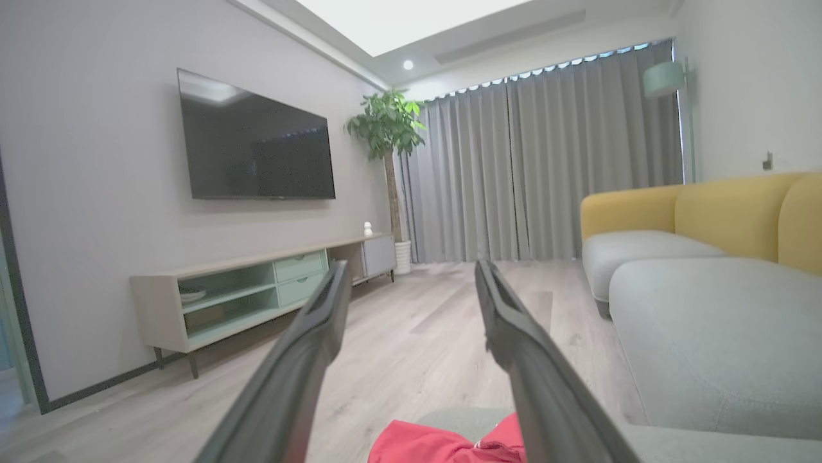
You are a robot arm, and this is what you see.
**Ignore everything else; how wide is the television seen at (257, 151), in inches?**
approx. 28.6 in

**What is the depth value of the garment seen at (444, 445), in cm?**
approx. 33.5 cm

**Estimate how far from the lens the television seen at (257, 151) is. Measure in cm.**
approx. 211.5 cm

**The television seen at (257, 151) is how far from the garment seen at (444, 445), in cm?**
approx. 224.7 cm

